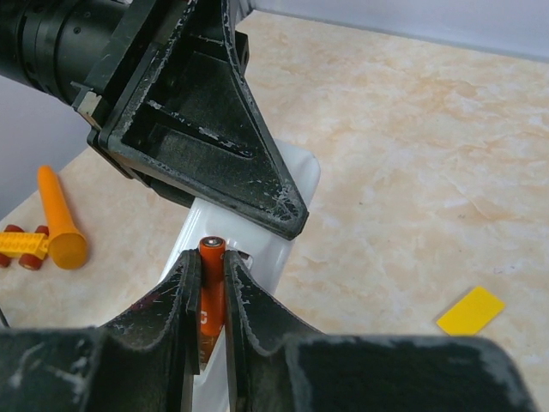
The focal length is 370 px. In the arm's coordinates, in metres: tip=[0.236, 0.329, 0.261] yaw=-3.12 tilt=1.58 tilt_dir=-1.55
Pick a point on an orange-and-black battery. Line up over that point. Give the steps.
Orange-and-black battery: at (211, 296)
Spot straight below the gripper: (297, 404)
Offset right in the picture ≈ 0.001 m
Offset up in the picture ≈ -0.017 m (measured in the arm's xy plane; from this camera angle, the point appears above the landing spot)
Picture right, in the arm's axes = (cos(yaw), sin(yaw)) = (cos(-3.12), sin(-3.12)) = (-1.000, -0.022)
Picture up, in the arm's axes = (-sin(yaw), cos(yaw)) = (0.022, -1.000)
Move = offset right × picture right + offset up × picture up = 0.001 × (-1.000, -0.022) + (-0.017) × (0.022, -1.000) = (-0.001, 0.017) m
New position = tip + move = (0.236, 0.329) + (-0.001, 0.017) = (0.235, 0.346) m
Length of the move = √((-0.001)² + 0.017²) = 0.017 m
Lined up before moving (within 0.02 m)? 0.017 < 0.02, so yes
